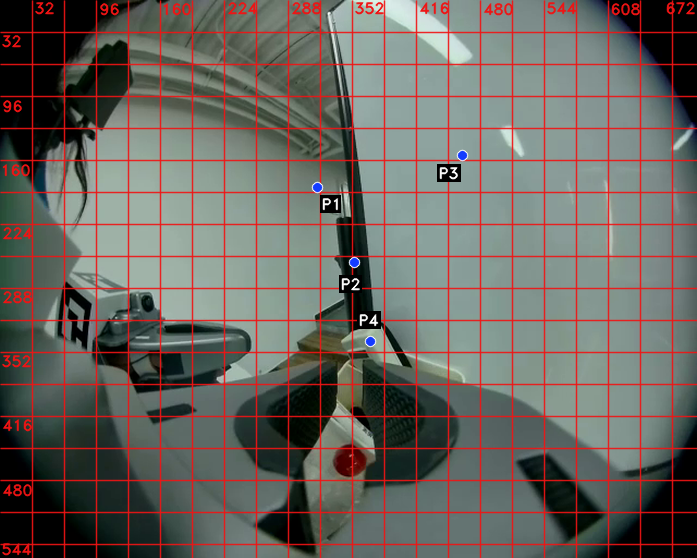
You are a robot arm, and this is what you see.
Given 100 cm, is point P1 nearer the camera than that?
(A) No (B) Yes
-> (A) No
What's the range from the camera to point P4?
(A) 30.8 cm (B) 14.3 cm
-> (B) 14.3 cm
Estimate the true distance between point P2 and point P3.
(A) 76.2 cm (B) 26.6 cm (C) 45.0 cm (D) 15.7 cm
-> (D) 15.7 cm
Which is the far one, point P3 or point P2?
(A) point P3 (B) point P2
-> (B) point P2
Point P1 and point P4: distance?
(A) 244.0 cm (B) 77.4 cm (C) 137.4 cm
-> (A) 244.0 cm
